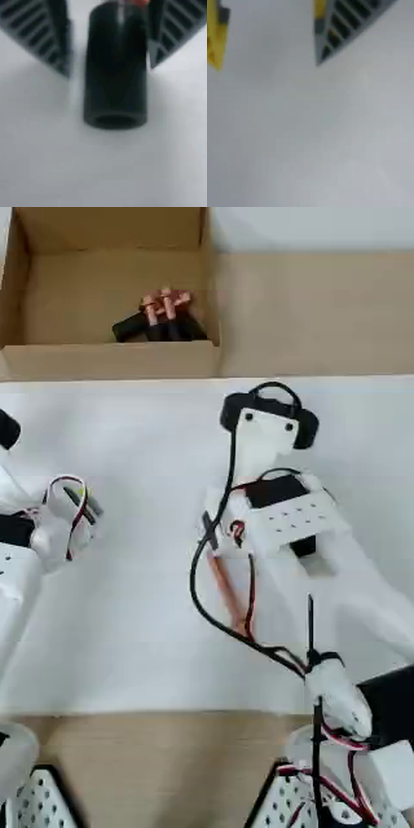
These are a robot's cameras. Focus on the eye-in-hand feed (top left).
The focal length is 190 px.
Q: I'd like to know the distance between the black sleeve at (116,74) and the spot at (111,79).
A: 0.003 meters
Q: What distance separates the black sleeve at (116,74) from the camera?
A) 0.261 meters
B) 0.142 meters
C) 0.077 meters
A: C
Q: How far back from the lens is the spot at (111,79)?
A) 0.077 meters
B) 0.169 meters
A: A
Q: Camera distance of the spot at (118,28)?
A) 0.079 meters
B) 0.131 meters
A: A
